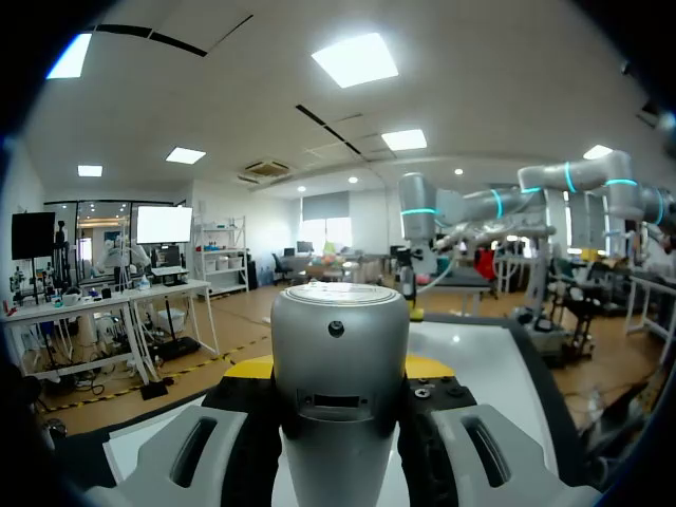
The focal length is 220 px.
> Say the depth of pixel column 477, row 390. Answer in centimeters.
32.4
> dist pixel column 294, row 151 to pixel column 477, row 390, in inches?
150.6
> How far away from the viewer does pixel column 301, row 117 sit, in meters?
2.321
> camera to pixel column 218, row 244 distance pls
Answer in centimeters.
448.8
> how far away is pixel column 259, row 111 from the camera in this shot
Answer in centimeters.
203.7
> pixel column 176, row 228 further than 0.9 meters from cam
yes
